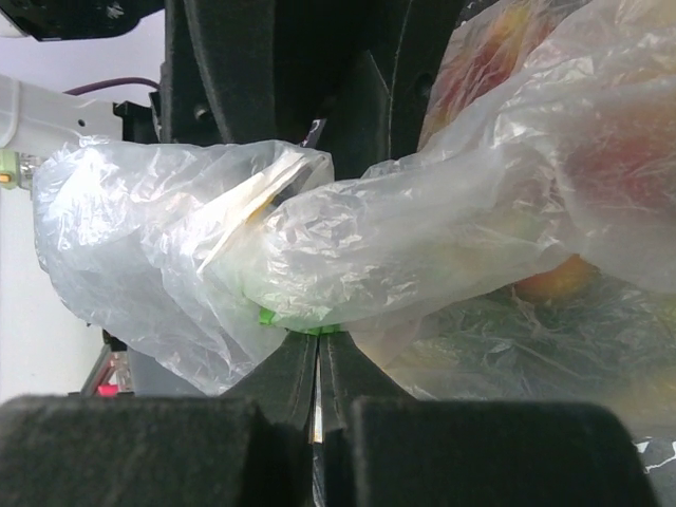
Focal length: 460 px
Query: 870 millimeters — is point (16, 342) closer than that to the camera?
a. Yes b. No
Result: b.
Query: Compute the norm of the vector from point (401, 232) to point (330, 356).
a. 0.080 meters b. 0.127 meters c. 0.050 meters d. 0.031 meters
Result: d.
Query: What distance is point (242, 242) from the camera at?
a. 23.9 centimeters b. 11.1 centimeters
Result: b.
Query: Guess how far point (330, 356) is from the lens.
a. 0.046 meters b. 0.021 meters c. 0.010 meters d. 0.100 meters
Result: d.
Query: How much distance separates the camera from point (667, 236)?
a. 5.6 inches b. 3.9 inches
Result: b.
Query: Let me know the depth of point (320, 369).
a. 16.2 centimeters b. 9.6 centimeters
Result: b.
